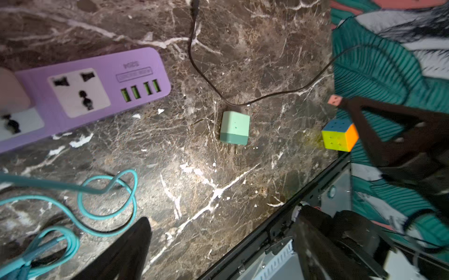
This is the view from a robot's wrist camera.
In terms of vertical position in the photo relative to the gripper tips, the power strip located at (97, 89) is further up.
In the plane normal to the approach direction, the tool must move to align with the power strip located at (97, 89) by 4.5 inches left and 2.3 inches up.
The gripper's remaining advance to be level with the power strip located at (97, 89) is 3.4 inches.
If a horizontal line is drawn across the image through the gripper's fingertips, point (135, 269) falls below it.
